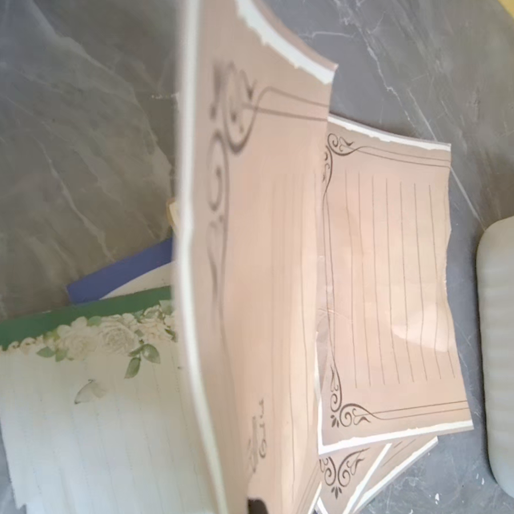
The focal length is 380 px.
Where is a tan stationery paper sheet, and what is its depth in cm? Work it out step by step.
Pixel: (392, 376)
Opposite edges: (395, 439), (396, 136)
Apparent size = sqrt((396 - 395)**2 + (439 - 136)**2) = 303 px
Actual size ~ 18.3 cm
Depth = focal length * actual size / apparent size = 380 * 18.3 / 303 = 23.0 cm
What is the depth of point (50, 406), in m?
0.140
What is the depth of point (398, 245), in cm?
24.5
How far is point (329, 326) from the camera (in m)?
0.209
